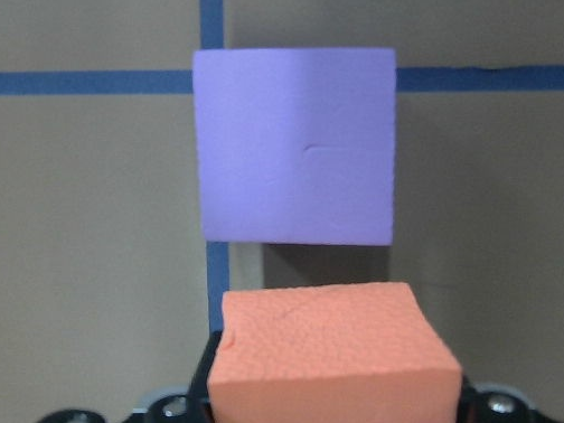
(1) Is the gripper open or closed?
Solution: Closed around a block
(2) Let me check the distance from the purple block near (297, 146) to the orange block near (335, 394). Measure in inches. Tell me briefly.
Solution: ~3.0 inches
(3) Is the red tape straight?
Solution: The tape is blue, and mostly straight
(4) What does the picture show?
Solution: A gripper holds an orange block near a purple block, above a grey-beige surface marked with crossing lines of blue tape.
